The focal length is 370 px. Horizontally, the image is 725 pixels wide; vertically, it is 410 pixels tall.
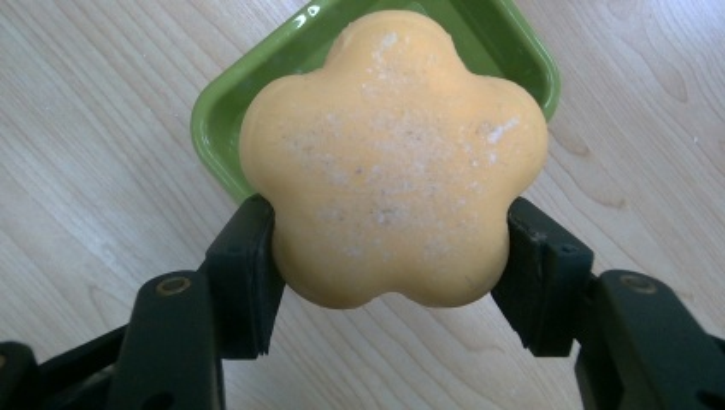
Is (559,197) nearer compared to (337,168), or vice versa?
(337,168)

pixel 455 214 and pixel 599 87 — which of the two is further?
pixel 599 87

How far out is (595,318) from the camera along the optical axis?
66 millimetres

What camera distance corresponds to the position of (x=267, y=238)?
75 mm

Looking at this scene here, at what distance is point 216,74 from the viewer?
16.5cm

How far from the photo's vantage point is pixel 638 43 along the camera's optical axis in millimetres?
182

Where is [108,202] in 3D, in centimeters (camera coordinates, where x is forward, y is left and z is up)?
(16.7, 11.5, 0.1)

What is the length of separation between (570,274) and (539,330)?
0.013 m

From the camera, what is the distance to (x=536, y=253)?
72 millimetres

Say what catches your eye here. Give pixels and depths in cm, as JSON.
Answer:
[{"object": "flower-shaped yellow soap", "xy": [394, 158], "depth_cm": 6.9}]

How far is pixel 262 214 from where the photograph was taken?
8.0cm

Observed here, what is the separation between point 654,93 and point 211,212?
0.223 meters

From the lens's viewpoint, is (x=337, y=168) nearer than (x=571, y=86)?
Yes

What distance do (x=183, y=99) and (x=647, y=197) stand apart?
22.9 centimetres

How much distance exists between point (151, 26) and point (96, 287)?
0.121 meters

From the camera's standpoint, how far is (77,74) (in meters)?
0.162

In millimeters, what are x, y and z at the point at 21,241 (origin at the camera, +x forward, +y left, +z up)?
(166, 153, -17)

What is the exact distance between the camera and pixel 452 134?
2.73 inches
